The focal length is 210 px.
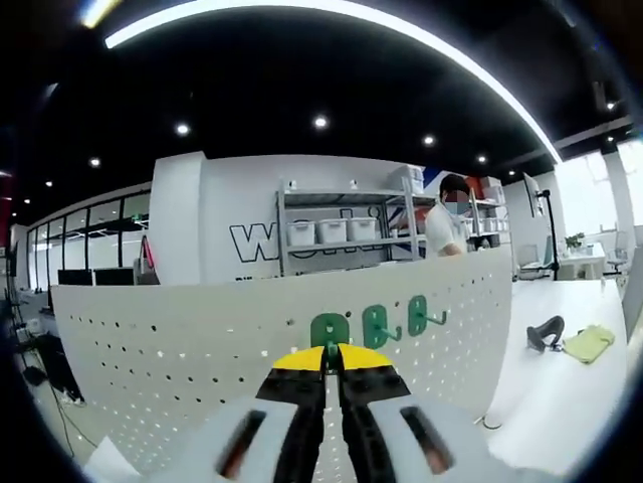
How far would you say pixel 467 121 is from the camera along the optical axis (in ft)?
7.604

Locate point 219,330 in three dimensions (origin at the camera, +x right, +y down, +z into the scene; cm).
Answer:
(-8.9, 7.0, 15.1)

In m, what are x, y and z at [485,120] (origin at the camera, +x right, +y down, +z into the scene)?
(2.505, -1.985, 2.184)

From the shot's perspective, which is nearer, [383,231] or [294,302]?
[294,302]

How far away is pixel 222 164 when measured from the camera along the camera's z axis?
8.008ft

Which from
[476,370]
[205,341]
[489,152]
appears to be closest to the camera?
[205,341]

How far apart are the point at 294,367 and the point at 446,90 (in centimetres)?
302.1

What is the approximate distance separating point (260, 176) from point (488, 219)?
147.10 inches

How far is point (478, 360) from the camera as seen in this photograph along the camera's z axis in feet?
0.758

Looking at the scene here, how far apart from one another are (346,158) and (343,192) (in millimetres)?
1004

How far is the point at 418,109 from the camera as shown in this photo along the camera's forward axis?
2.221 metres

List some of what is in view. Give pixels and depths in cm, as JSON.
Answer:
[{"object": "green plastic hook", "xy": [328, 332], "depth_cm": 12.4}, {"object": "white perforated metal pegboard", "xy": [180, 341], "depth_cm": 13.9}]

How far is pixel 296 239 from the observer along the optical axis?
2.114 m

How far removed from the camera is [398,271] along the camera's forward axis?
0.646 feet

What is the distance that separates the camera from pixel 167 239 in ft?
6.352

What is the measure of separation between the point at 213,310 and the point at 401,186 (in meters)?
2.936

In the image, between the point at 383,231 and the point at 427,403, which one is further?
the point at 383,231

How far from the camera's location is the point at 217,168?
241.8cm
